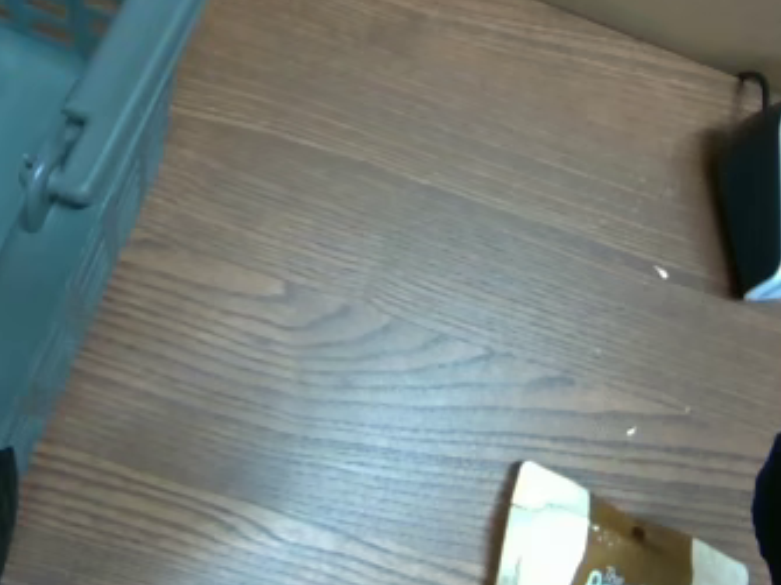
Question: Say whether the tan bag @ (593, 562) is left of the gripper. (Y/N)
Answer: N.

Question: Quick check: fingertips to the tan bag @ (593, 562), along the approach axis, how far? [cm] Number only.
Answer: 23.1

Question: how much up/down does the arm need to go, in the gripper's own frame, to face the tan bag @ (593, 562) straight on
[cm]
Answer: down 30.9

